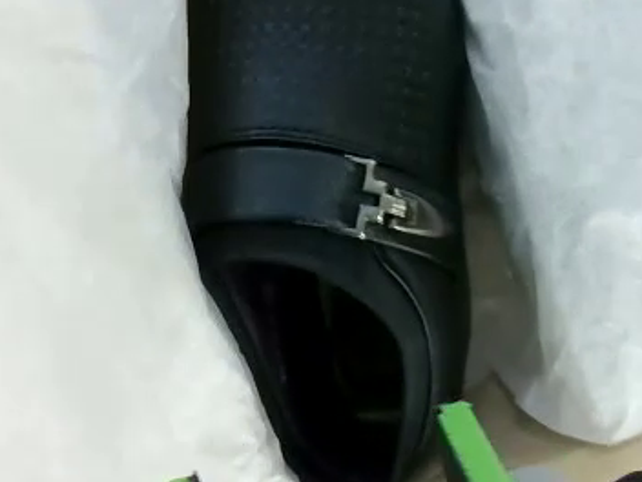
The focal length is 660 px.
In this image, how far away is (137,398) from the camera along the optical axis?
184 mm

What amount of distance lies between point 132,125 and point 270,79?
41 millimetres

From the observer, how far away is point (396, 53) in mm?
185

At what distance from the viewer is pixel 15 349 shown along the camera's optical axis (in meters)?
0.183

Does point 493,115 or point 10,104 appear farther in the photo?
point 493,115

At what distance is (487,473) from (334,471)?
101mm

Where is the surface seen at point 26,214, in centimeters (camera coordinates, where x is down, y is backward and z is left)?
(-0.8, -17.3, 8.3)

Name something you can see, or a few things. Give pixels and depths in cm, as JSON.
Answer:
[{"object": "black buckled shoe", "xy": [312, 132], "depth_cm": 18.1}]

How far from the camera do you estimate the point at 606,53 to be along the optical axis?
18.5 cm

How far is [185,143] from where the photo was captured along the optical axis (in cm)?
18.6

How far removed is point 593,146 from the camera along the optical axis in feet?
0.628

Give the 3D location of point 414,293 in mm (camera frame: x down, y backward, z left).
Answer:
(15, -185, -27)

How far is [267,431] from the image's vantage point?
0.192 meters

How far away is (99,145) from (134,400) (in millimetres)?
75

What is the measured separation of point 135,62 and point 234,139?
3.5 centimetres

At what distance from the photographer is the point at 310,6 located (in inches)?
7.09
